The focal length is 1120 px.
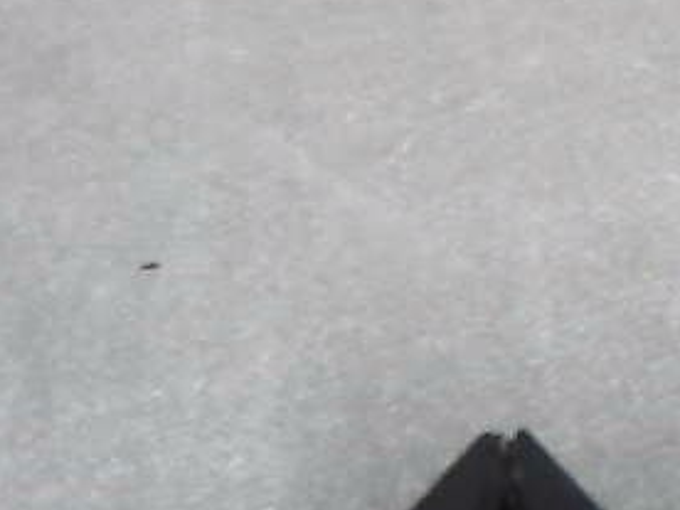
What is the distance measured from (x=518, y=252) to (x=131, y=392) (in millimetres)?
83

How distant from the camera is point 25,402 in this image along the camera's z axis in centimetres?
23.7

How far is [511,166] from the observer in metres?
0.250

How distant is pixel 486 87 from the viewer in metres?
0.271

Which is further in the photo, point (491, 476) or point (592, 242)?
point (592, 242)

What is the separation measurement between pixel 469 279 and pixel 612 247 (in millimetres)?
30

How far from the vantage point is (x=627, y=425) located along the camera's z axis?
19.8 centimetres

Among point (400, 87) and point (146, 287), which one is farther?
point (400, 87)

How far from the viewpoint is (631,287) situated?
0.218 m

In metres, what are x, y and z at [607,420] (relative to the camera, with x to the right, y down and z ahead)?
(0.048, 0.030, 0.199)

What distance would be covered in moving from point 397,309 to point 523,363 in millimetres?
31

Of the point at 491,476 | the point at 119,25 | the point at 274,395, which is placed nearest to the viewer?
the point at 491,476

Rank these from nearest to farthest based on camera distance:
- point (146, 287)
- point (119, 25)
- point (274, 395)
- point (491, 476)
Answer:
point (491, 476)
point (274, 395)
point (146, 287)
point (119, 25)

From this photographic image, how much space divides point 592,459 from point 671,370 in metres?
0.024

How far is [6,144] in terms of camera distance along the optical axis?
0.975 ft

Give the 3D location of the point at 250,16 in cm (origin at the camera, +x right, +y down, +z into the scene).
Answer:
(-2.4, -6.6, 31.4)

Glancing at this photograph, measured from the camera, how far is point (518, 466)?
118mm

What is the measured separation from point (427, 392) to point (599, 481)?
3.8 centimetres

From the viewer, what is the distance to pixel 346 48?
29.5cm

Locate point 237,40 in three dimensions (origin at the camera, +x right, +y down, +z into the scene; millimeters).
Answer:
(-27, -58, 307)

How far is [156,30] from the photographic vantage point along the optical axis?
12.50 inches

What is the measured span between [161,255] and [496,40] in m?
0.099

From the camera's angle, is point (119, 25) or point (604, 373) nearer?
point (604, 373)
